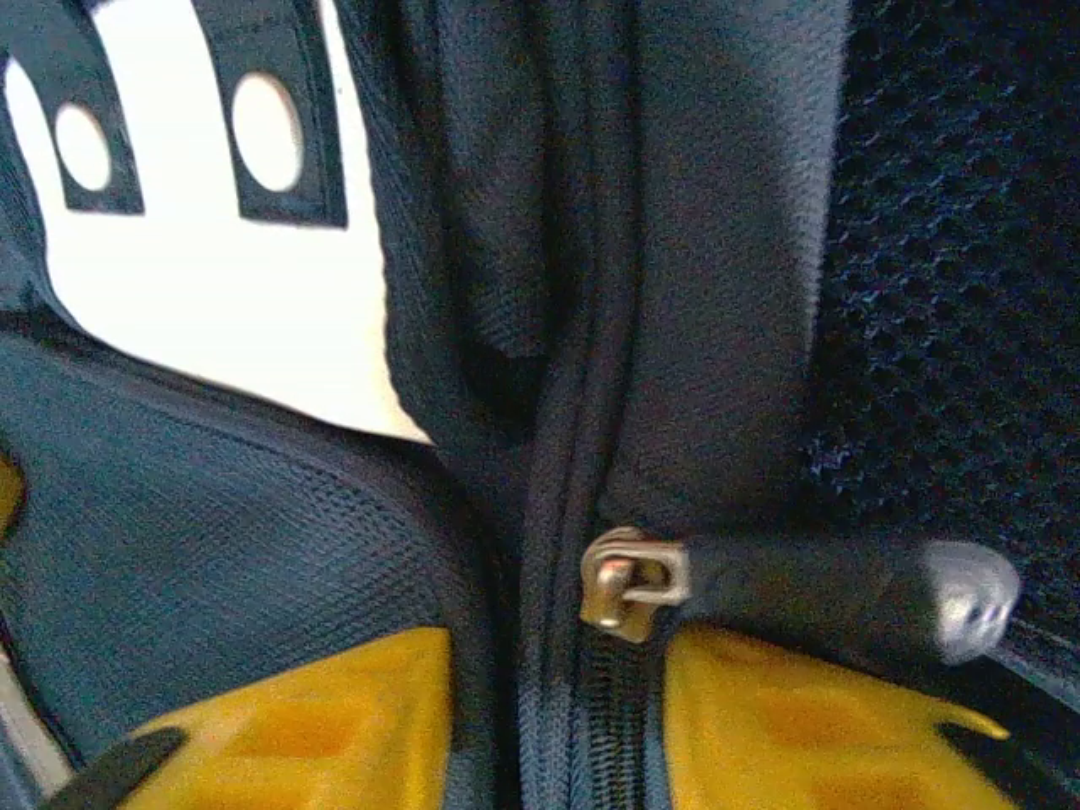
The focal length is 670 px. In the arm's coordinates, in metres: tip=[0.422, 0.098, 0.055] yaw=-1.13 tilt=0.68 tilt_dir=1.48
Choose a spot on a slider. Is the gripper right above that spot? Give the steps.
Slider: at (633, 586)
Where the gripper would land: (554, 658)
Offset right in the picture ≈ 0.014 m
Offset up in the picture ≈ 0.016 m
Picture right, in the arm's axes = (cos(yaw), sin(yaw)) = (cos(-1.13), sin(-1.13)) = (0.427, -0.904)
Picture up, in the arm's axes = (-sin(yaw), cos(yaw)) = (0.904, 0.427)
Move = offset right * picture right + offset up * picture up = 0.014 * (0.427, -0.904) + 0.016 * (0.904, 0.427) = (0.020, -0.006) m
New position = tip + move = (0.422, 0.098) + (0.020, -0.006) = (0.442, 0.092) m
Length of the move = sqrt(0.020^2 + (-0.006)^2) = 0.021 m
Lined up (within 0.02 m)? 0.021 >= 0.02, so no
